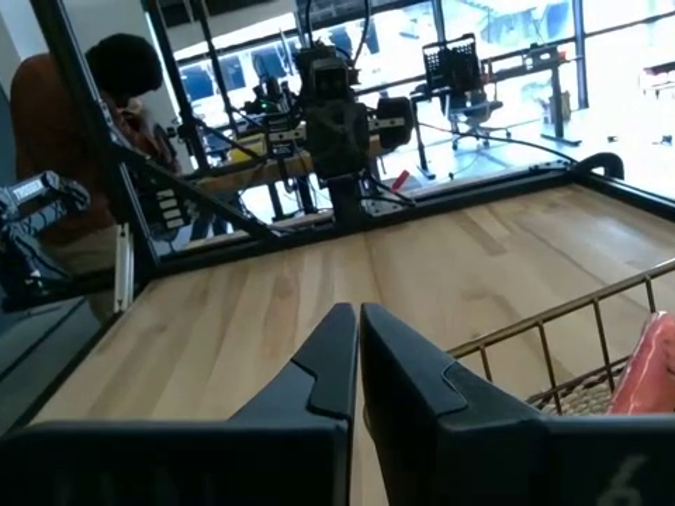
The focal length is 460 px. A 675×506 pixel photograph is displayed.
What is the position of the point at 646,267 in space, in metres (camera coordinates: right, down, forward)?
(0.292, 0.014, 0.440)

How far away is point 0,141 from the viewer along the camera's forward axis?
2889mm

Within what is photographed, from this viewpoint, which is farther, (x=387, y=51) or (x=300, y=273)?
(x=387, y=51)

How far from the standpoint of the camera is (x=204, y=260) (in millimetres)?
736

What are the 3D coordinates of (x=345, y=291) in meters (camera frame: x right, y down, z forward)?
(0.008, 0.045, 0.541)

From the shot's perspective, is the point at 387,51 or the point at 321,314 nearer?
the point at 321,314

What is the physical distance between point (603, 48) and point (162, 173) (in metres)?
3.662

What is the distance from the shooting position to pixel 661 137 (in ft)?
10.121

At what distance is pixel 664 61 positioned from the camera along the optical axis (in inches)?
125.78

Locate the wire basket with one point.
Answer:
[606, 309]

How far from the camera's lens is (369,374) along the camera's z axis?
0.307 ft

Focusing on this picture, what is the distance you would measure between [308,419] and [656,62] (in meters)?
4.080

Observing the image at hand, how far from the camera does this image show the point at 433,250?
0.587 metres

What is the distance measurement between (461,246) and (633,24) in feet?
11.879

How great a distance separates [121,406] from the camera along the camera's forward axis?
1.384 ft

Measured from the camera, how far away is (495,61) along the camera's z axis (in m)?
3.334

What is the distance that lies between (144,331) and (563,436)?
23.39 inches

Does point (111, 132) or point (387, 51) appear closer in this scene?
point (111, 132)
